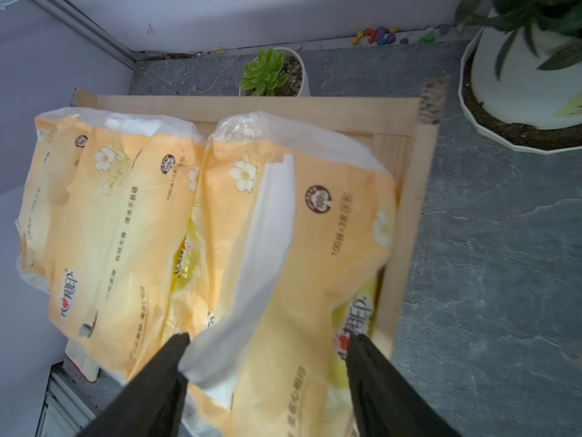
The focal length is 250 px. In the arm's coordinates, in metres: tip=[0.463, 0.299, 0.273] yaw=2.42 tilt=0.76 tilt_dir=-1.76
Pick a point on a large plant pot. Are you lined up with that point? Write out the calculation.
Large plant pot: pixel (538, 101)
Where the gripper would land if it went straight down: (352, 284)
Error right in the image ≈ 0.170 m
Error up in the image ≈ 0.158 m
Image right, in the arm's axes = (cos(yaw), sin(yaw)) = (cos(2.42), sin(2.42)) = (-0.751, 0.661)
Image up, in the arm's axes = (-sin(yaw), cos(yaw)) = (-0.661, -0.751)
Move = error right × image right + error up × image up = 0.170 × (-0.751, 0.661) + 0.158 × (-0.661, -0.751) = (-0.232, -0.006) m
Target = tip + move = (0.463, 0.299) + (-0.232, -0.006) = (0.231, 0.293) m
Distance to move = √((-0.232)² + (-0.006)²) = 0.232 m
Lined up (within 0.02 m)? 0.232 ≥ 0.02, so no
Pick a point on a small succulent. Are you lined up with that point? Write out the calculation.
Small succulent: pixel (266, 74)
Where the gripper would land if it went straight down: (352, 284)
Error right in the image ≈ -0.070 m
Error up in the image ≈ 0.226 m
Image right, in the arm's axes = (cos(yaw), sin(yaw)) = (cos(2.42), sin(2.42)) = (-0.751, 0.661)
Image up, in the arm's axes = (-sin(yaw), cos(yaw)) = (-0.661, -0.751)
Move = error right × image right + error up × image up = -0.070 × (-0.751, 0.661) + 0.226 × (-0.661, -0.751) = (-0.097, -0.216) m
Target = tip + move = (0.463, 0.299) + (-0.097, -0.216) = (0.366, 0.083) m
Distance to move = √((-0.097)² + (-0.216)²) = 0.237 m
Lined up (within 0.02 m)? 0.237 ≥ 0.02, so no
